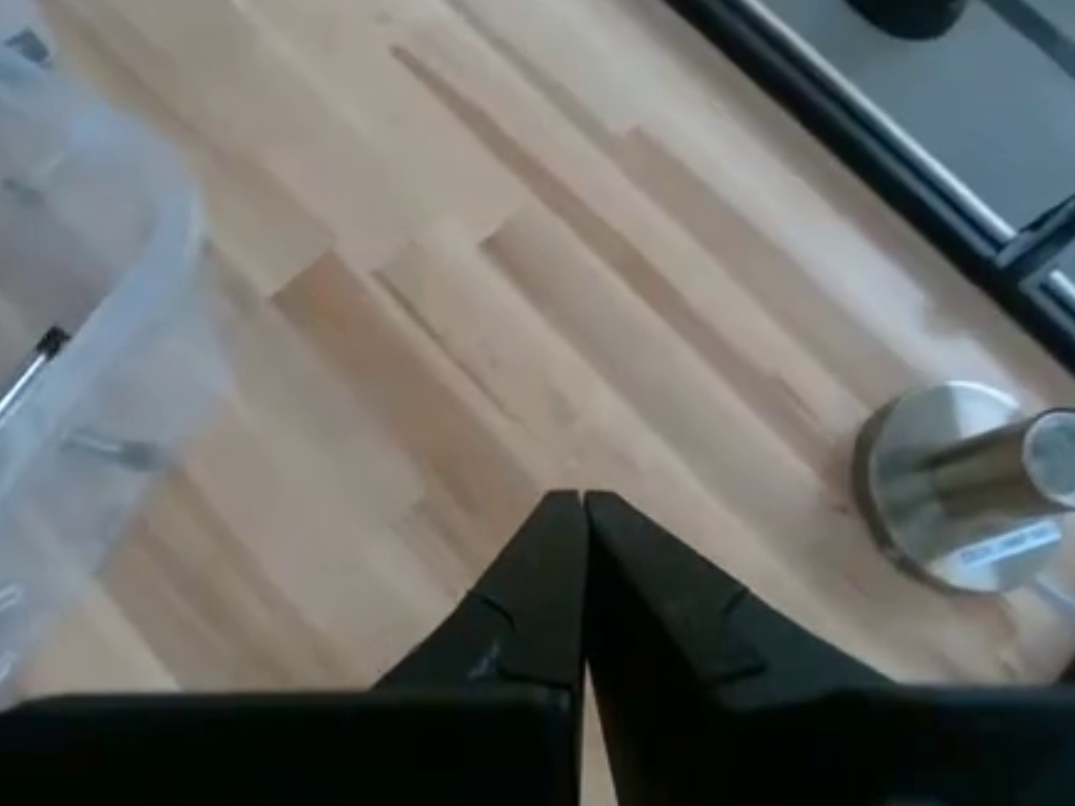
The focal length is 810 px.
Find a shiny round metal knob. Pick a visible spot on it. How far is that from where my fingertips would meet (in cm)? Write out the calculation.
Where the fingertips would meet: pixel (592, 525), depth ≈ 10.9 cm
Shiny round metal knob: pixel (974, 483), depth ≈ 33.9 cm
Forward = object depth − fingertip depth = 33.9 − 10.9 = 23.0 cm
Right of the fingertips ≈ 18.5 cm
Down from the fingertips ≈ 2.2 cm
Total distance = √(forward² + right² + down²) = √(23.0² + 18.5² + 2.2²) = 29.6 cm
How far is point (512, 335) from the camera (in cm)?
38.5
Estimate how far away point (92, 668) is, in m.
0.322
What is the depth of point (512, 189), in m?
0.406
